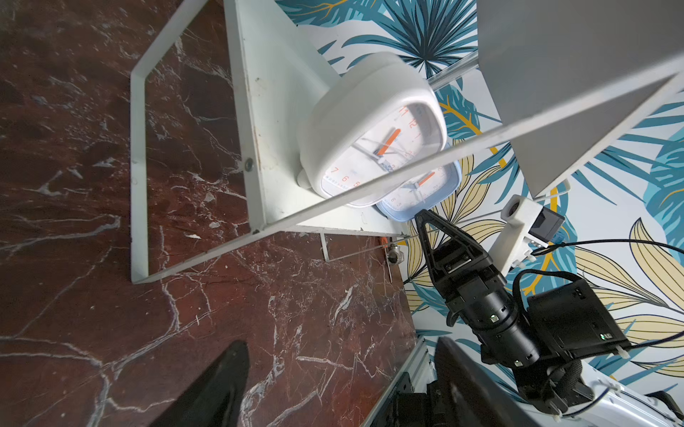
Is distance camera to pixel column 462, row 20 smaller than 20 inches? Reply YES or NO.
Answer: NO
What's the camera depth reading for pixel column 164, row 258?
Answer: 9.0 inches
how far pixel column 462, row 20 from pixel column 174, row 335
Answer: 33.7 inches
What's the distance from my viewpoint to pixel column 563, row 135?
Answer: 6.6 inches
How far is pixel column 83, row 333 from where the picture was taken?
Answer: 6.7 inches
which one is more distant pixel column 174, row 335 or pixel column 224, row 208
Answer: Pixel column 224, row 208
